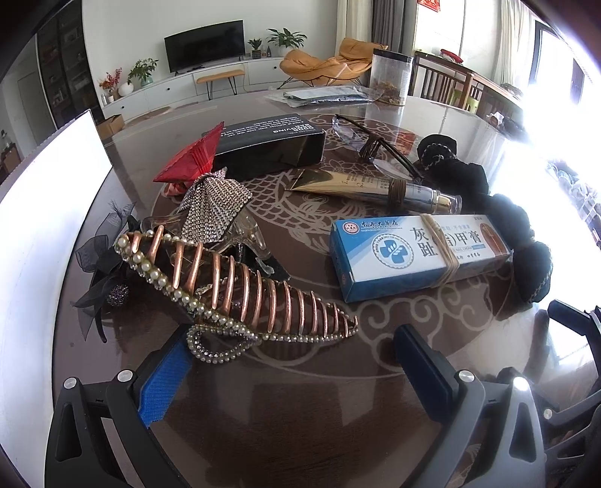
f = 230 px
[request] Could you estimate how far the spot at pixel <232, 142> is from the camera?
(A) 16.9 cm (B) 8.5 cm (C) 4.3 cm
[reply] A
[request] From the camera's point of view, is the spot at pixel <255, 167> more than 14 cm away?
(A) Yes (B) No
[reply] A
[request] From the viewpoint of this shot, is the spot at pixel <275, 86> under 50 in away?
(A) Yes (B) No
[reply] B
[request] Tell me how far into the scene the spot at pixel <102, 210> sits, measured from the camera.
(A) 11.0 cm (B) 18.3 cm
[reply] B
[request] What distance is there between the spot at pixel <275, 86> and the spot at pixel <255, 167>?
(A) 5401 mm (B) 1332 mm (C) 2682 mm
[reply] C
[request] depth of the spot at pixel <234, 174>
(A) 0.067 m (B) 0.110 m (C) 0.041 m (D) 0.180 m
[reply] D
